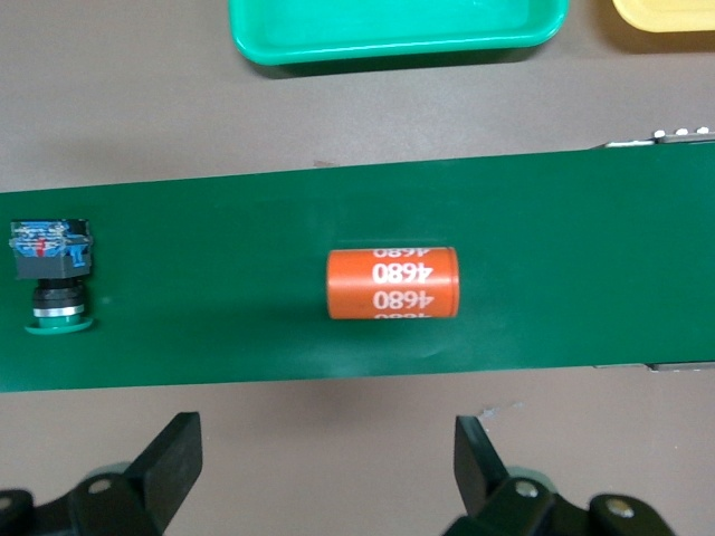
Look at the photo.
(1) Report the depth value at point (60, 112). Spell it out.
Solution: thirty-seven centimetres
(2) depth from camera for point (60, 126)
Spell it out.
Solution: thirty-seven centimetres
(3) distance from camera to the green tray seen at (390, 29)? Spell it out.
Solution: thirty-four centimetres
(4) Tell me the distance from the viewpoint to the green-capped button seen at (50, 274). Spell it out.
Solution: twenty-nine centimetres
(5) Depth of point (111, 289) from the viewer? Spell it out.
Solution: thirty-one centimetres
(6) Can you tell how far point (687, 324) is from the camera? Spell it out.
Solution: thirty centimetres
